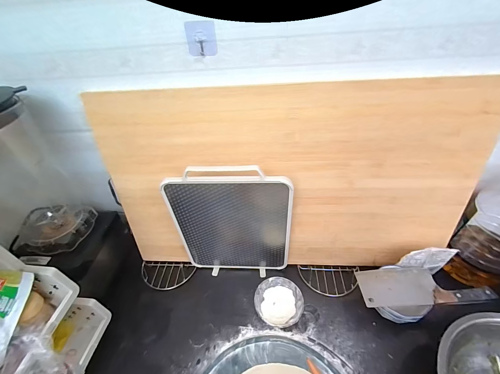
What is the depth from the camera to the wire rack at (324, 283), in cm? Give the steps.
Edges: (297, 269), (359, 270)
Real span across the view ≈ 17.6 cm
Span in the image = √((359 − 297)² + (270 − 269)²) = 62 px
Focal length ≈ 230 px
Distance = focal length × real span / span in the image = 230 × 17.6 / 62 = 65.3 cm
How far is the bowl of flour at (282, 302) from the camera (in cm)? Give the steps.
Edges: (280, 276), (280, 328)
Real span across the view ≈ 13.5 cm
Span in the image = 328 − 276 = 52 px
Distance = focal length × real span / span in the image = 230 × 13.5 / 52 = 59.7 cm
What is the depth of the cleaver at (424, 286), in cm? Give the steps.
Edges: (361, 294), (492, 289)
Real span across the view ≈ 31.5 cm
Span in the image = √((492 − 361)² + (294 − 289)²) = 131 px
Distance = focal length × real span / span in the image = 230 × 31.5 / 131 = 55.3 cm
